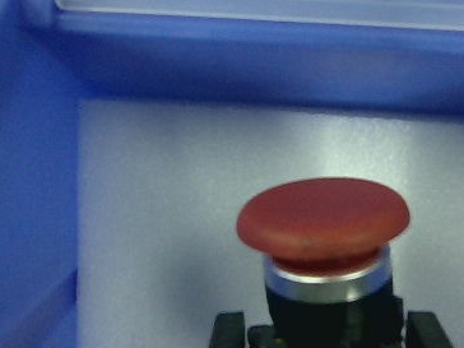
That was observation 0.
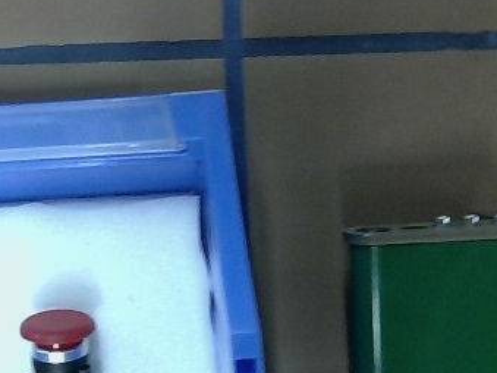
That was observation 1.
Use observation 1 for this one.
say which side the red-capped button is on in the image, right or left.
left
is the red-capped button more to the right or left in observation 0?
right
